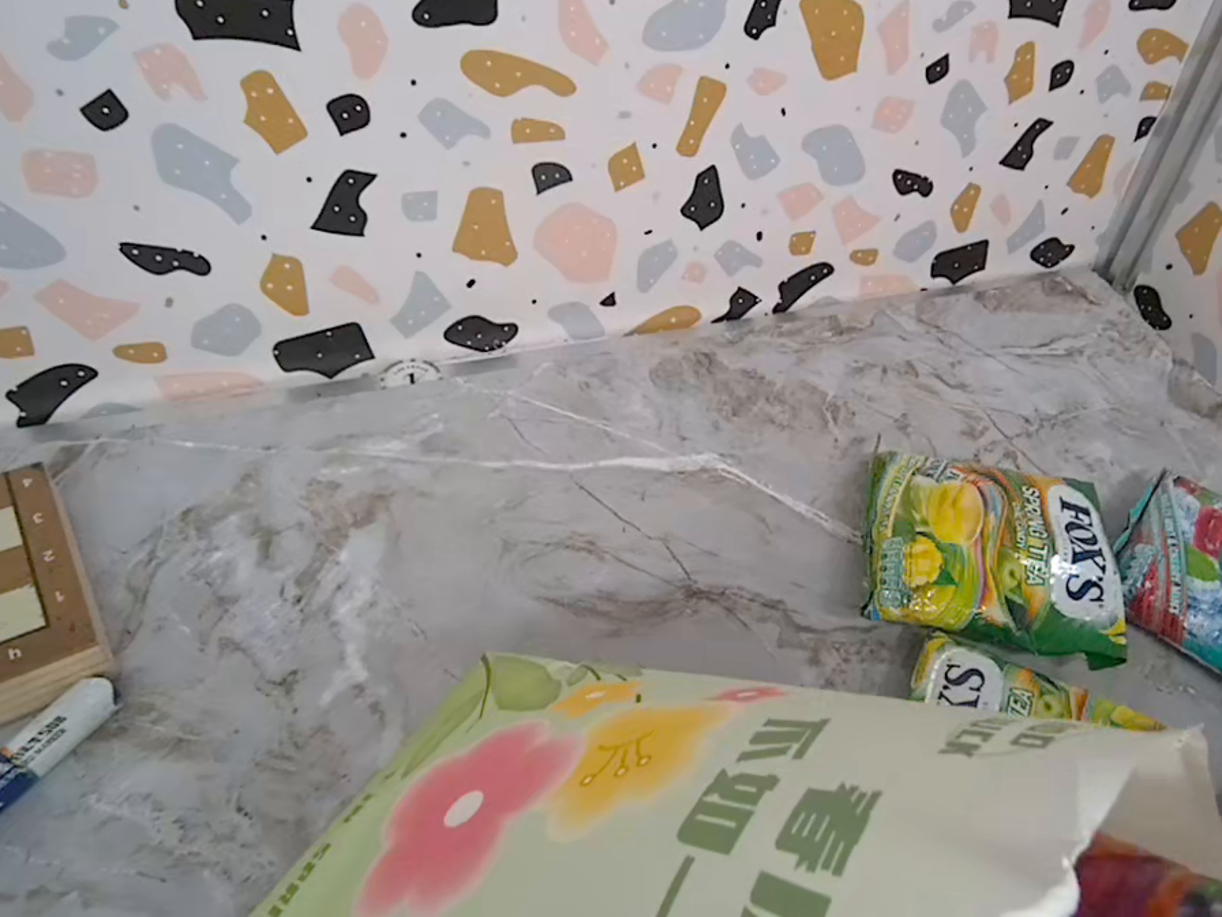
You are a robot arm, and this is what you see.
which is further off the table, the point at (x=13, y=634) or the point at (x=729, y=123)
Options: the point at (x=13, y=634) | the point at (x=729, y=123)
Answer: the point at (x=729, y=123)
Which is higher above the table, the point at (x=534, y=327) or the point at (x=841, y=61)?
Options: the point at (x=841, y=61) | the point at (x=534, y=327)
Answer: the point at (x=841, y=61)
